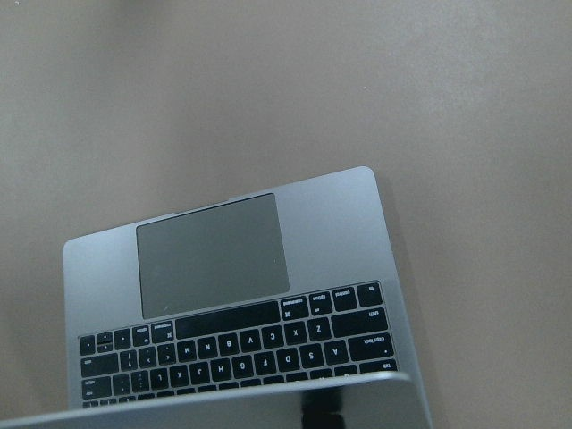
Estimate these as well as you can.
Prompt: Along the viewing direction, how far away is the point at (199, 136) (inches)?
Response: ~15.6 inches

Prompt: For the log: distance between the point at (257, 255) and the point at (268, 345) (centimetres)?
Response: ~7.3 centimetres

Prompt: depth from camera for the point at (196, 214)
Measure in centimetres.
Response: ~37.0 centimetres

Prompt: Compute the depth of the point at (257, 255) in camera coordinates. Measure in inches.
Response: ~13.6 inches

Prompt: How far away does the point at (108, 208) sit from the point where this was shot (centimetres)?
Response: ~40.8 centimetres

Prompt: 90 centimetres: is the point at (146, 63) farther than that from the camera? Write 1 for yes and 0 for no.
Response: 0

